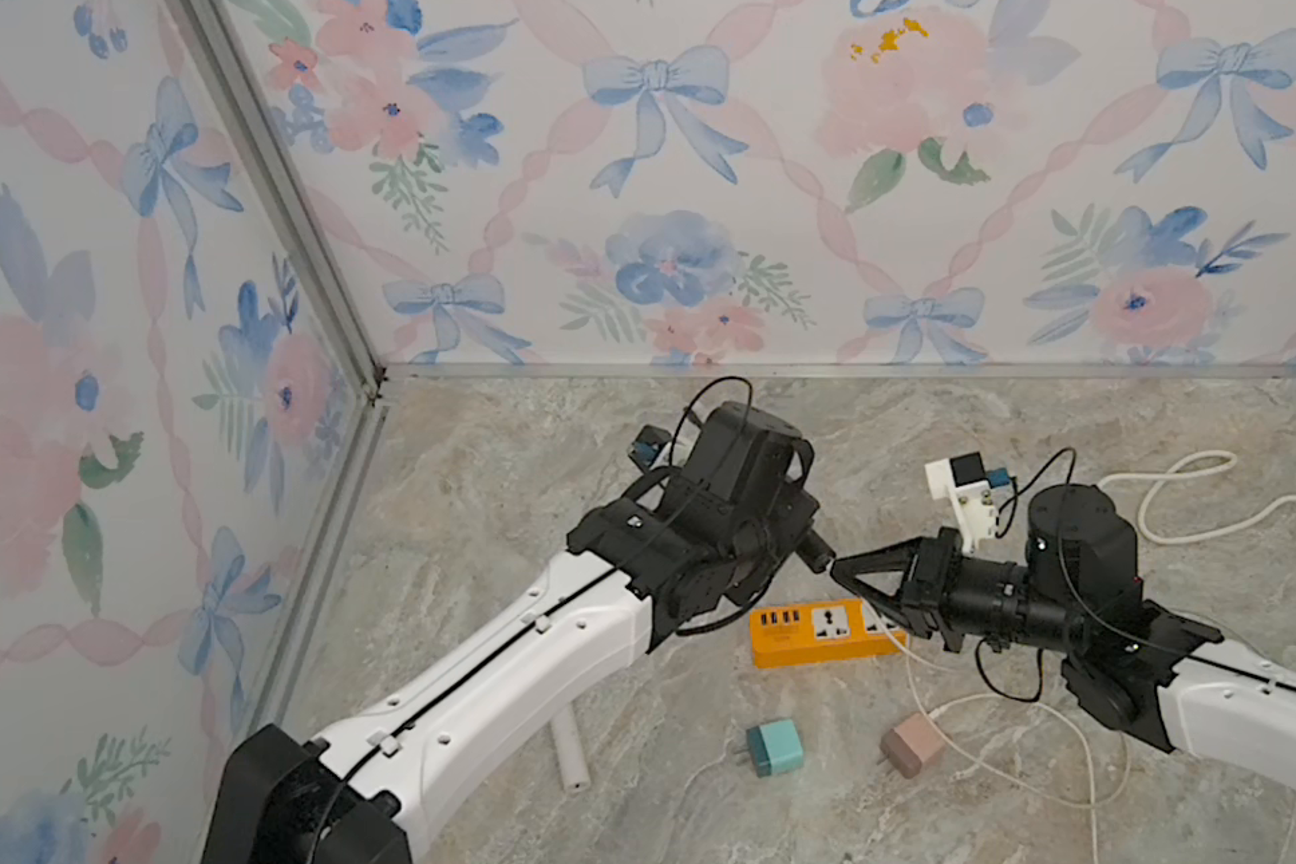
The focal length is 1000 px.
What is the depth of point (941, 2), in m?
0.922
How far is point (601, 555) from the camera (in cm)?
57.2
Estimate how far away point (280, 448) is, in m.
1.084
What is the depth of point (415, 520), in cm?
109.4
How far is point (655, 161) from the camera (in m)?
1.048
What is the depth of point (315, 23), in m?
0.931
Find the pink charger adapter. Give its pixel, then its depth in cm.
(908, 748), 90.6 cm
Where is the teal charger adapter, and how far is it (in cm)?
(775, 746), 90.4 cm
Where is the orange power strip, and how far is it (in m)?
(830, 632), 0.973 m
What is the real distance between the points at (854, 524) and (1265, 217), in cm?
56.4
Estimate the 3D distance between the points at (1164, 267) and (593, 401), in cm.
68.9
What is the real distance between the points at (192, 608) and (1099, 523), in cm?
80.4
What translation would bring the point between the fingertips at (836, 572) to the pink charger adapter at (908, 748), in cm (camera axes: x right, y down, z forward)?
7.1, 17.0, 11.5
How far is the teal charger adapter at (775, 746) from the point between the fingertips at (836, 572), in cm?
20.8
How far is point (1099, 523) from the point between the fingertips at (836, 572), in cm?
22.3
